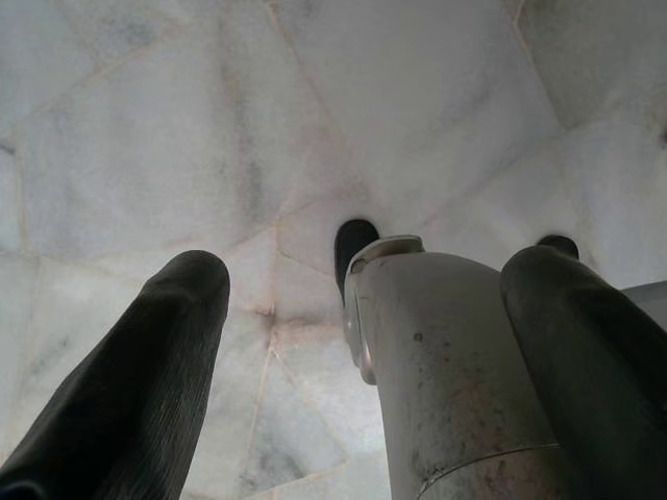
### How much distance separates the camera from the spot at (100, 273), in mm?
608mm

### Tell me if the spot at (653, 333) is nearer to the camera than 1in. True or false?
false

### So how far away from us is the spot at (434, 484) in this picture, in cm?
9.4cm

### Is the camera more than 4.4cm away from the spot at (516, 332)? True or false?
true

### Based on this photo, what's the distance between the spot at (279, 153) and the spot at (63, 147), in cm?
31.4cm

